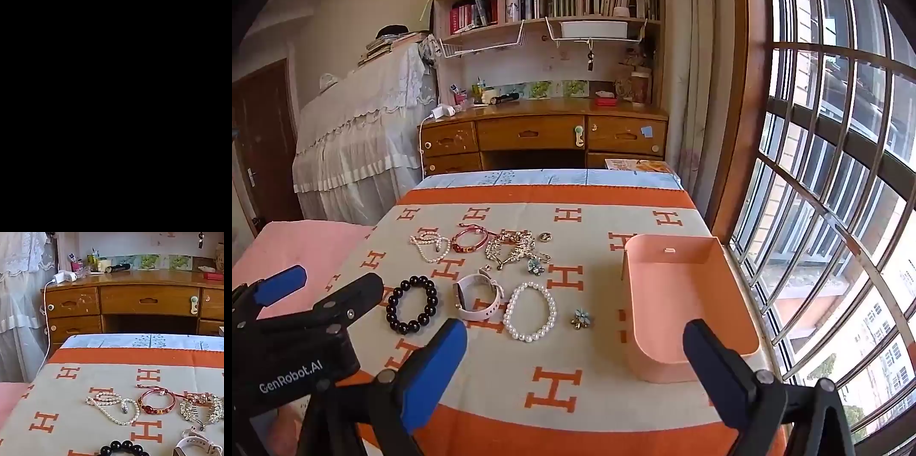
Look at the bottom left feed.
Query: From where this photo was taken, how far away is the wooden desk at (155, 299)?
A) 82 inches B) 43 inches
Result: B) 43 inches
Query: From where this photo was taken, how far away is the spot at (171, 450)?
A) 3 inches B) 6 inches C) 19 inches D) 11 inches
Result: D) 11 inches
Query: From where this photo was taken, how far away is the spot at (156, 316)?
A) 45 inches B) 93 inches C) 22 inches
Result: A) 45 inches
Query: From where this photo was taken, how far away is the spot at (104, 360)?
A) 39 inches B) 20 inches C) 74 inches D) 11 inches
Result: B) 20 inches
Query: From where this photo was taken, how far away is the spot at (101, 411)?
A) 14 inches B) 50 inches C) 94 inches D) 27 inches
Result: A) 14 inches
